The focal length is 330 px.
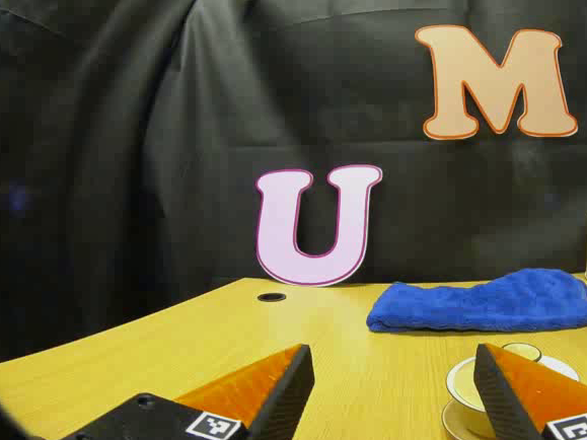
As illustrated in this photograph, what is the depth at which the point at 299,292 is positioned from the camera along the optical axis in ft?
2.07

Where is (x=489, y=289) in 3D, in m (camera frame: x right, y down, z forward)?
(0.271, 0.119, 0.391)

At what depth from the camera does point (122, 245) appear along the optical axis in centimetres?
61.4

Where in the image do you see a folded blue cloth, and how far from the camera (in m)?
(488, 303), 0.360 m

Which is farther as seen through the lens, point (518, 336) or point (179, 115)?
point (179, 115)

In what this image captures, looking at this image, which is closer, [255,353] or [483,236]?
[255,353]

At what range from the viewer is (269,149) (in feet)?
2.43

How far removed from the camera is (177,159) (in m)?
0.69

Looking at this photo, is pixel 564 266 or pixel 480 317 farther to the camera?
pixel 564 266

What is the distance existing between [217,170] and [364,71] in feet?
1.39

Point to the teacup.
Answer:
[471,392]

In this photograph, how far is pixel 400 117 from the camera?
0.63 m

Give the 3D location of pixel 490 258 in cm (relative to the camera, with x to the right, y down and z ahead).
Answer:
(39.9, 9.6, 57.5)

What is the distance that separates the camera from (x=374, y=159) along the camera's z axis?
65.6 cm

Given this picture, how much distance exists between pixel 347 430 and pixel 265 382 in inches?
5.57

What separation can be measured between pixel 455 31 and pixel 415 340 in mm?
701

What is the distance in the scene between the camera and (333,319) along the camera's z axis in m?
0.45

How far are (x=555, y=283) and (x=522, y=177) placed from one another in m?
0.29

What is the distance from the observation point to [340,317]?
464 mm
